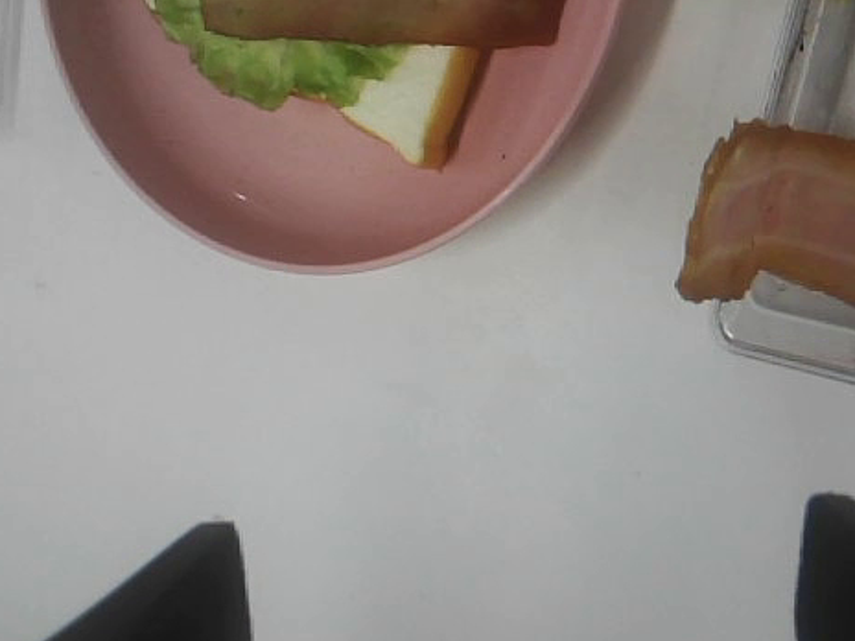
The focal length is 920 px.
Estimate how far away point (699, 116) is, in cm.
29.1
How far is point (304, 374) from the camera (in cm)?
34.4
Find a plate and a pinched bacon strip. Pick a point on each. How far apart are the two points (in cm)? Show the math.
Plate: at (290, 188), depth ≈ 32.7 cm
Pinched bacon strip: at (843, 216), depth ≈ 27.0 cm
Gap across the image ≈ 17.5 cm
Depth gap = 32.7 - 27.0 = 5.7 cm
Straight-line distance = √(gap across the image² + depth gap²) = √(17.5² + 5.7²) = 18.4 cm
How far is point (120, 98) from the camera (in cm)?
32.8
